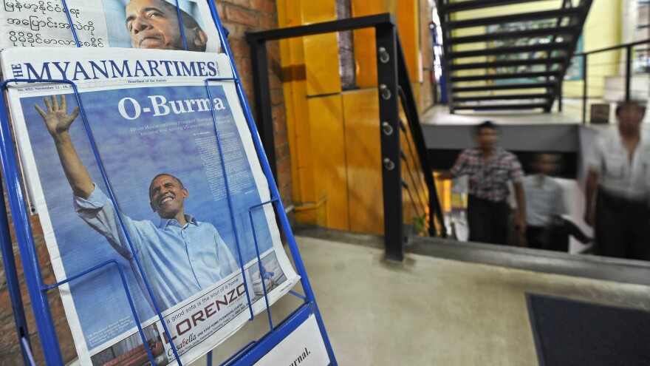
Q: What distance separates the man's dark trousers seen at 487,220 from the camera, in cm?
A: It's roughly 293.2 centimeters from the lens.
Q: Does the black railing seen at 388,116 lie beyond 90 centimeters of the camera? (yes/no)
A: yes
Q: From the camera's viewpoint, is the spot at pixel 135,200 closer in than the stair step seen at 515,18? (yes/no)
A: yes
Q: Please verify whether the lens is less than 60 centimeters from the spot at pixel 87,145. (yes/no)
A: no
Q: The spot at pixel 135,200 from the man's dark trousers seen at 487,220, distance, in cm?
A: I get 233.9 centimeters.
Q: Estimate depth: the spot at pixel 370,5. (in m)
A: About 3.687 meters from the camera.
